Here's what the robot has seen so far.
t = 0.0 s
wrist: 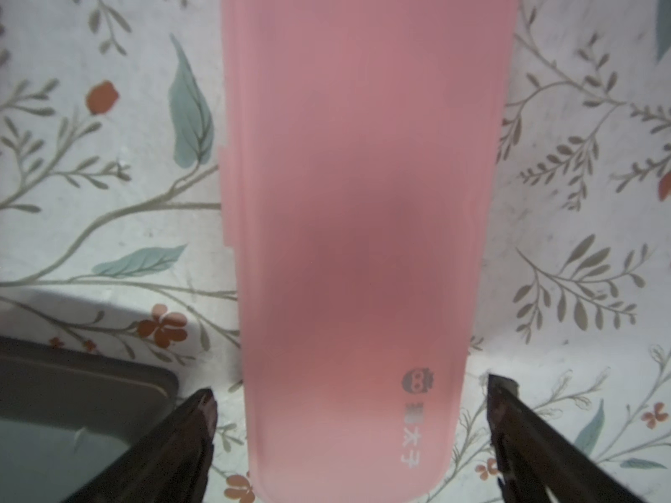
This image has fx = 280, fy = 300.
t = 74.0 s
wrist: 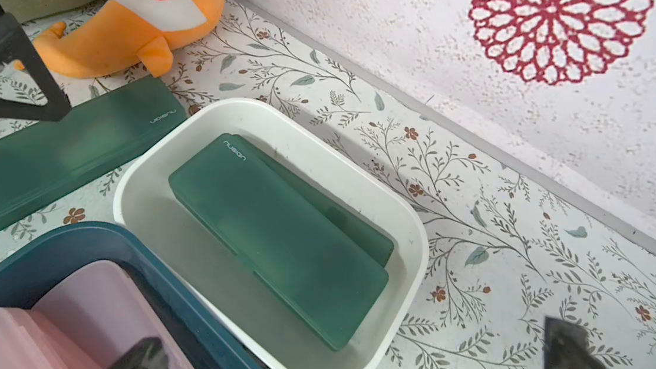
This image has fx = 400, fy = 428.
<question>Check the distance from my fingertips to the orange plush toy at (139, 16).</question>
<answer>~44.8 centimetres.</answer>
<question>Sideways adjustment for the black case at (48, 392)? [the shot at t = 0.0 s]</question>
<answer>9.1 centimetres to the left.</answer>
